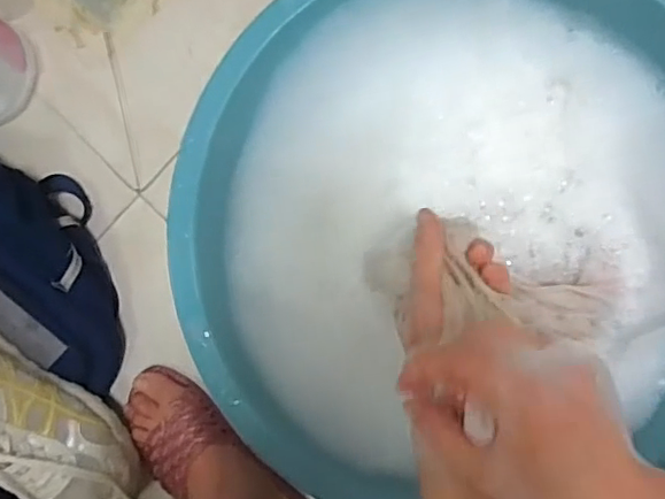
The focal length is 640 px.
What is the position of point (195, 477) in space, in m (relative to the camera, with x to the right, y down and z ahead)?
(-0.121, 0.201, 0.562)

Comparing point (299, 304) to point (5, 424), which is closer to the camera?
point (299, 304)

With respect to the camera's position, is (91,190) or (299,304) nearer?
(299,304)

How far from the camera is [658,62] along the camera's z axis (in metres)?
0.445

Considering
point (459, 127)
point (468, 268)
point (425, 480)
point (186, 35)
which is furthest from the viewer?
point (186, 35)

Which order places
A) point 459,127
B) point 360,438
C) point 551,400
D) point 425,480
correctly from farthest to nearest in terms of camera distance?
point 459,127 → point 360,438 → point 425,480 → point 551,400

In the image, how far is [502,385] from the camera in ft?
0.984

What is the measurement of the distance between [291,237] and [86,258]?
242 millimetres

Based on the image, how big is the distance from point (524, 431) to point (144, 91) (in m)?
0.505

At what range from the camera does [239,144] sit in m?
0.444

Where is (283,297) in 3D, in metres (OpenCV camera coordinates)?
(-0.036, 0.035, 0.463)

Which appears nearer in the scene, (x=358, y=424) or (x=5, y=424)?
(x=358, y=424)

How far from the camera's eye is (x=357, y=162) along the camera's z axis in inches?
18.89

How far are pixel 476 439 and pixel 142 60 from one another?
1.651 feet

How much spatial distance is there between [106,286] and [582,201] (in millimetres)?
442

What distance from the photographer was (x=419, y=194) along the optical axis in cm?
49.2

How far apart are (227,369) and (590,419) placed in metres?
0.232

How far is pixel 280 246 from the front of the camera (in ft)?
1.531

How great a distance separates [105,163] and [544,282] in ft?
1.435

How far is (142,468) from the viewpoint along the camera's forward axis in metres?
0.605

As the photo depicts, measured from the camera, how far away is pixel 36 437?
0.547 metres

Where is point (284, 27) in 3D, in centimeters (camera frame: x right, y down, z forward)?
(-3.3, -15.0, 43.1)

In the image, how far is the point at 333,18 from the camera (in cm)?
44.3
